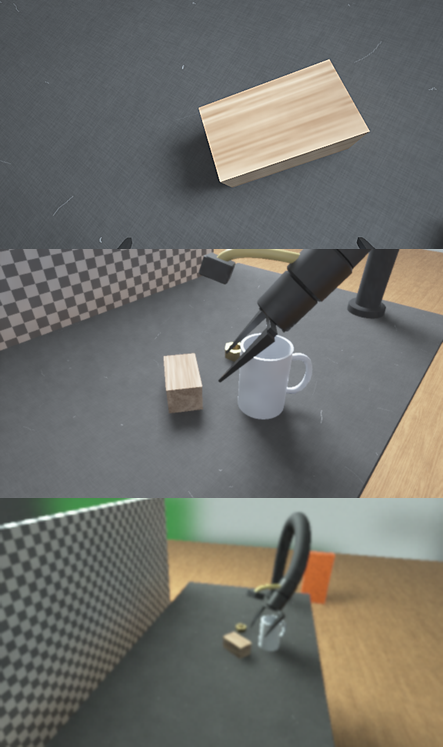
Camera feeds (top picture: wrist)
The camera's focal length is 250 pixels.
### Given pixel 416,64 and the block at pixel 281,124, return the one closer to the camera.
block at pixel 281,124

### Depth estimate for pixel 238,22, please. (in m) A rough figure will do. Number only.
0.25

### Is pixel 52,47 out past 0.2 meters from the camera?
Yes

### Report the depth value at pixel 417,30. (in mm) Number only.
208

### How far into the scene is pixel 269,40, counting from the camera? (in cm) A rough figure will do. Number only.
24

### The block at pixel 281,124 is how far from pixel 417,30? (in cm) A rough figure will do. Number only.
16

